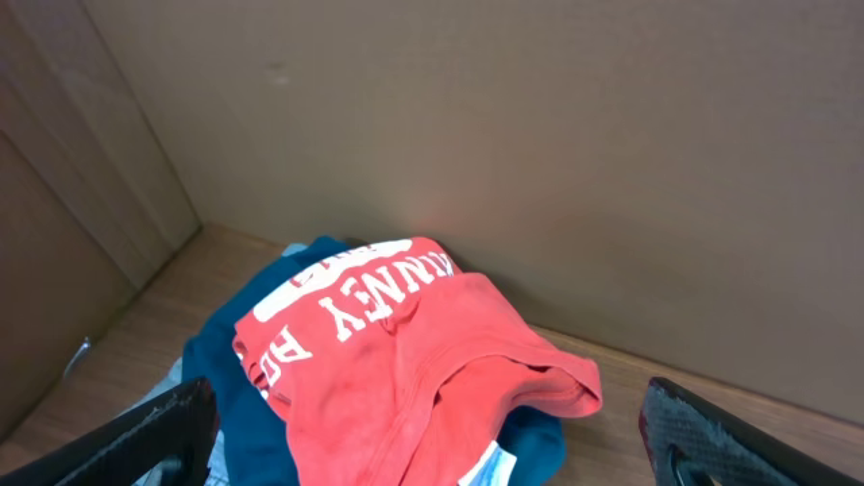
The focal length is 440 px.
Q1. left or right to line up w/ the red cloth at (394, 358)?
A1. left

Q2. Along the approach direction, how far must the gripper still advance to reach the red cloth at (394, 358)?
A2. 17.1 cm

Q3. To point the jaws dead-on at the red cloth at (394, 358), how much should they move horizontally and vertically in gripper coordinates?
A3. 2.6 cm left and 13.6 cm down

